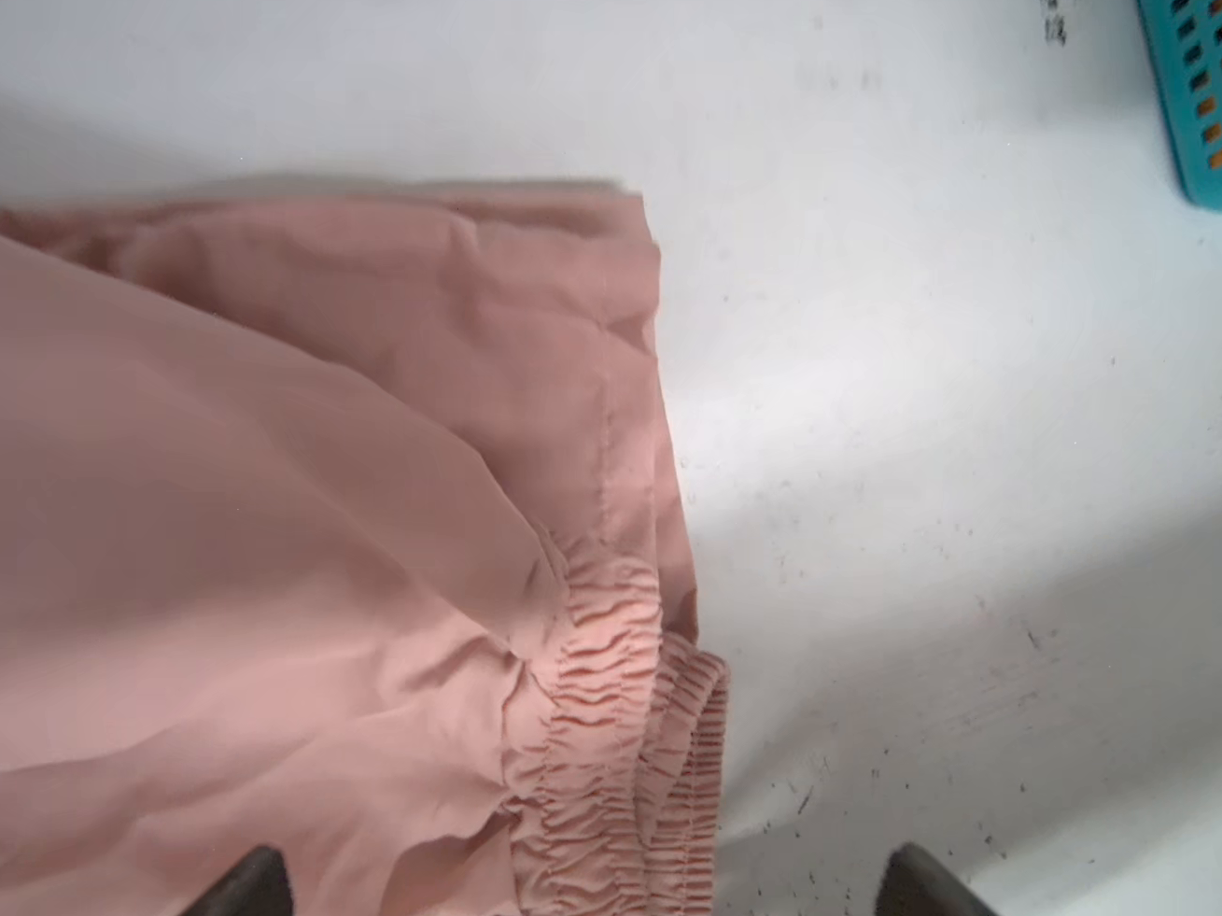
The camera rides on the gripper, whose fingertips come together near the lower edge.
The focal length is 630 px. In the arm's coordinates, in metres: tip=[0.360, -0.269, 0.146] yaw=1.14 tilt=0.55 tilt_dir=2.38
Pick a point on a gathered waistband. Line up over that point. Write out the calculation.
Gathered waistband: at (599, 746)
Spot straight below the gripper: (510, 715)
Gap right in the picture ≈ 0.026 m
Gap up in the picture ≈ -0.009 m
Picture right, in the arm's axes = (cos(yaw), sin(yaw)) = (cos(1.14), sin(1.14)) = (0.418, 0.909)
Picture up, in the arm's axes = (-sin(yaw), cos(yaw)) = (-0.909, 0.418)
Move = gap right × picture right + gap up × picture up = 0.026 × (0.418, 0.909) + (-0.009) × (-0.909, 0.418) = (0.019, 0.020) m
Target = tip + move = (0.360, -0.269) + (0.019, 0.020) = (0.379, -0.249) m
Length of the move = √(0.019² + 0.020²) = 0.028 m
Lined up before the move (within 0.02 m)? 0.028 ≥ 0.02, so no
